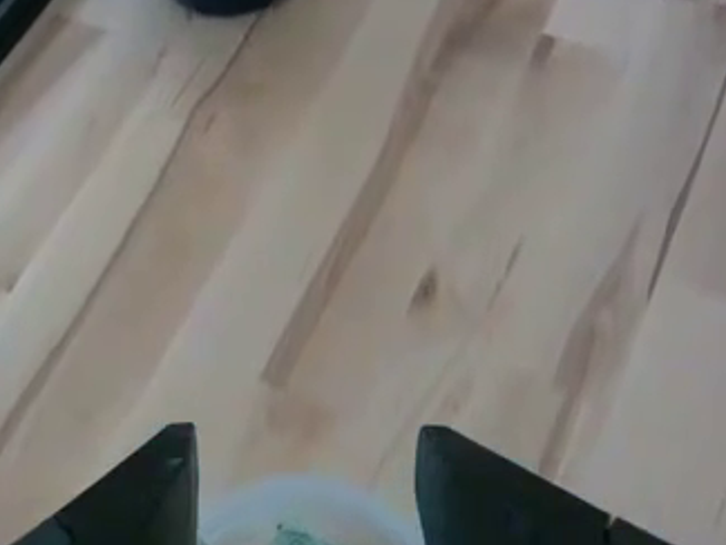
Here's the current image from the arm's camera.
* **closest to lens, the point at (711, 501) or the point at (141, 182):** point at (711, 501)
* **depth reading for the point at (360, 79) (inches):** 15.0
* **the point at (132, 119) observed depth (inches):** 14.8
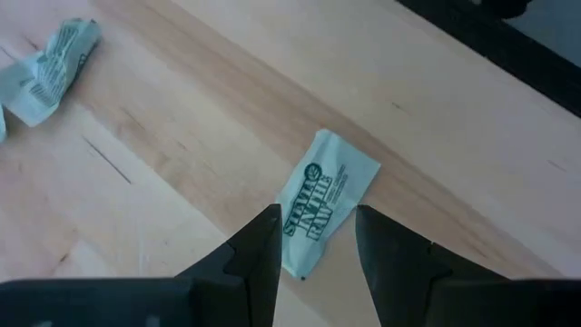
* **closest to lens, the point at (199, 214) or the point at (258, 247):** point at (258, 247)
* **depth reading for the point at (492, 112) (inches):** 5.2
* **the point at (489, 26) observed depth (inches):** 5.5
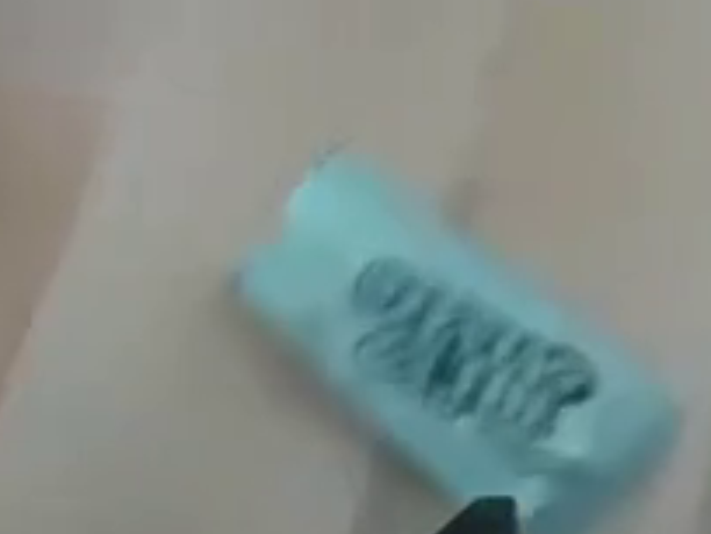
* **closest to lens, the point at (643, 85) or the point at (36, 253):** point at (36, 253)
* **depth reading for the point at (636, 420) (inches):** 5.8
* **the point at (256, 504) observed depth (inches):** 5.4
